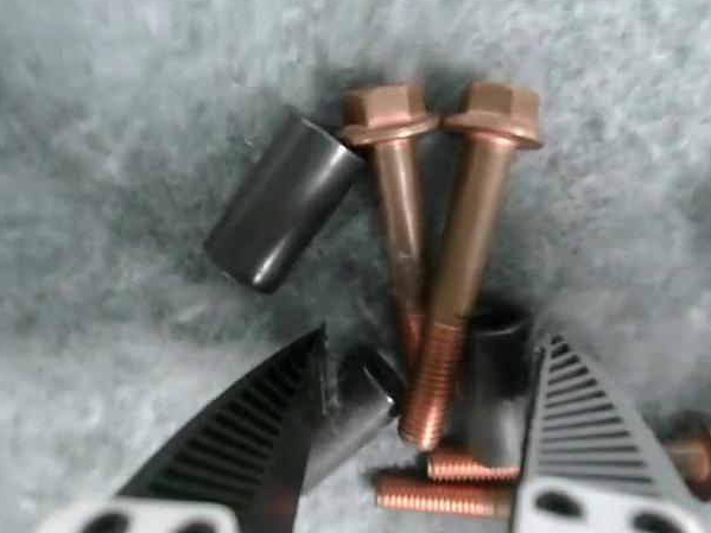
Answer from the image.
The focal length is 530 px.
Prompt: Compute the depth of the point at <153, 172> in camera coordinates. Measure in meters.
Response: Its depth is about 0.11 meters.

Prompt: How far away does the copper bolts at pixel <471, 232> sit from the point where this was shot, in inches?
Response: The camera is 4 inches from the copper bolts at pixel <471, 232>.

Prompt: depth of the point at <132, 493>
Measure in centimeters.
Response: Estimated at 8 centimeters.

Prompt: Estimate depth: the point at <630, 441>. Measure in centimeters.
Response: I'd say 8 centimeters.

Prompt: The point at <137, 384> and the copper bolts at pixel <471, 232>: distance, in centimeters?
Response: Close to 9 centimeters.

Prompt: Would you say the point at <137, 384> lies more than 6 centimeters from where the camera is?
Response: Yes

